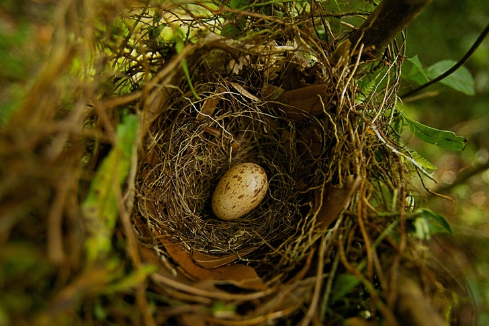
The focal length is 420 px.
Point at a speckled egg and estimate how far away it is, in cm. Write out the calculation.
Position in the image: (239, 191)
Endpoints: (216, 216), (261, 167)
Apparent size = sqrt((261 - 216)^2 + (216 - 167)^2) = 67 px
Physical size ≈ 2.8 cm
Distance = focal length * physical size / apparent size = 420 * 2.8 / 67 = 17.6 cm
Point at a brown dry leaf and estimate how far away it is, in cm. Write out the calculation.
Position in the image: (215, 274)
Endpoints: (157, 236), (267, 288)
Apparent size = sqrt((267 - 157)^2 + (288 - 236)^2) = 122 px
Physical size ≈ 4.1 cm
Distance = focal length * physical size / apparent size = 420 * 4.1 / 122 = 14.1 cm
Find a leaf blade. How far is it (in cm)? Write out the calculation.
Position in the image: (436, 136)
Endpoints: (404, 119), (465, 147)
Apparent size = sqrt((465 - 404)^2 + (147 - 119)^2) = 67 px
Physical size ≈ 2.5 cm
Distance = focal length * physical size / apparent size = 420 * 2.5 / 67 = 15.7 cm
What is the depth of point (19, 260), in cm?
9.3
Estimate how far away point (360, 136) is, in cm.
14.3
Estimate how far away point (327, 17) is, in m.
0.157
